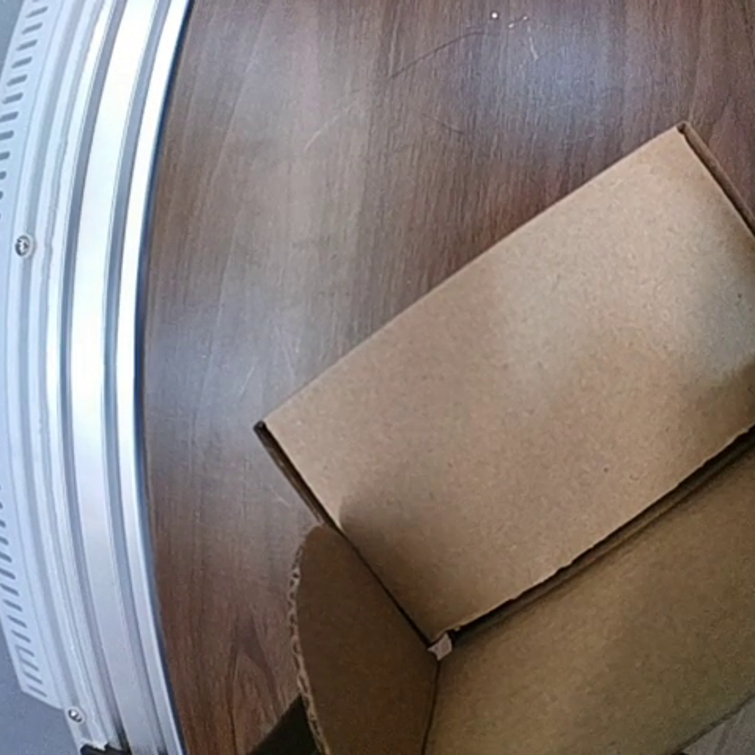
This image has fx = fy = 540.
Q: Please report the left/right offset of the perforated metal rail @ column 68, row 394 from the gripper. Report lengths in cm. Roughly is fine.
A: Left: 18 cm.
Q: Along the viewing direction, how far away is the perforated metal rail @ column 68, row 394, in cm? Roughly is fine.
A: Roughly 21 cm.
